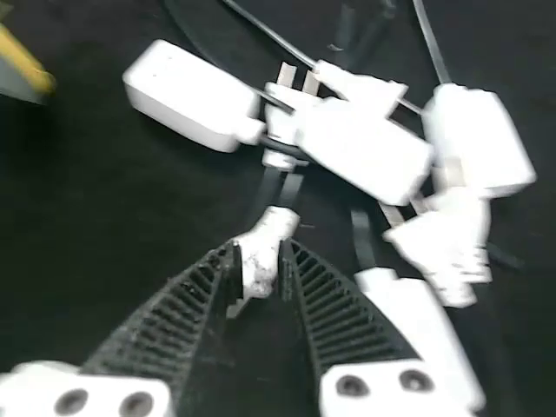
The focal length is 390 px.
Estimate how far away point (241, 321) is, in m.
0.164
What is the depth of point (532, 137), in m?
0.203
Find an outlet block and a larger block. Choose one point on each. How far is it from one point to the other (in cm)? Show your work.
Outlet block: pixel (187, 104), depth ≈ 16.9 cm
Larger block: pixel (365, 148), depth ≈ 16.6 cm
Gap across the image ≈ 7.8 cm
Depth gap = 16.9 - 16.6 = 0.3 cm
Distance = sqrt(gap across the image^2 + depth gap^2) = sqrt(7.8^2 + 0.3^2) = 7.8 cm
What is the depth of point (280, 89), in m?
0.192
